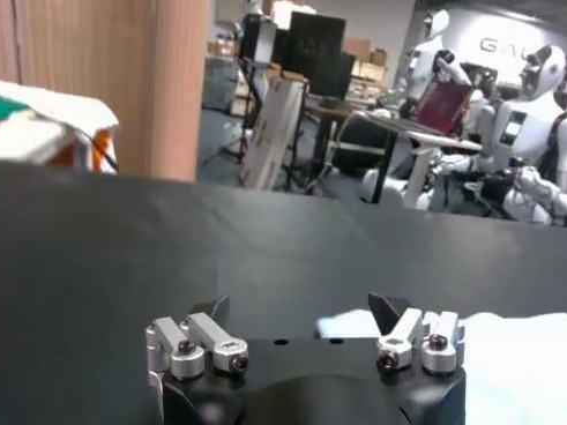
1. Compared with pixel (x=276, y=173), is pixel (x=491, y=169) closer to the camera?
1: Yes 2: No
1: Yes
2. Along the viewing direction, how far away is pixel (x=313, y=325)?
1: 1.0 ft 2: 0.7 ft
1: 1.0 ft
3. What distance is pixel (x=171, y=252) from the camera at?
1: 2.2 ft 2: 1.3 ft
2: 1.3 ft
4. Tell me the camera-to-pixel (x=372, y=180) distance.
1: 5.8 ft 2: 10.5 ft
2: 10.5 ft
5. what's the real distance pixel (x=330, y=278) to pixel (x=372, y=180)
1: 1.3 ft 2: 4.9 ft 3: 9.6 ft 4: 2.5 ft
3: 9.6 ft
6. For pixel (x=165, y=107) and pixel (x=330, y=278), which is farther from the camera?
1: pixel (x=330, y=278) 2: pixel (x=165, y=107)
2: pixel (x=165, y=107)
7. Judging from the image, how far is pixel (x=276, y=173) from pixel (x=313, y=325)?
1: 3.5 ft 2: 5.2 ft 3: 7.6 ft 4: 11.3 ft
3: 7.6 ft
